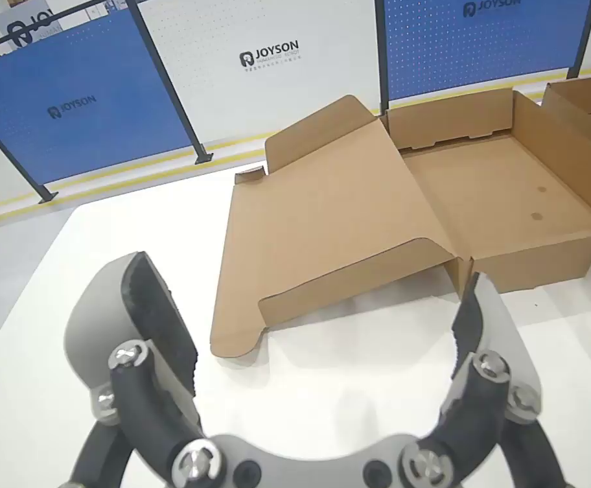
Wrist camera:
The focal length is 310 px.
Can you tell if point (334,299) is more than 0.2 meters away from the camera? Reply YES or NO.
YES
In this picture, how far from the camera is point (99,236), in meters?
0.55
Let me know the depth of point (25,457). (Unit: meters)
0.30
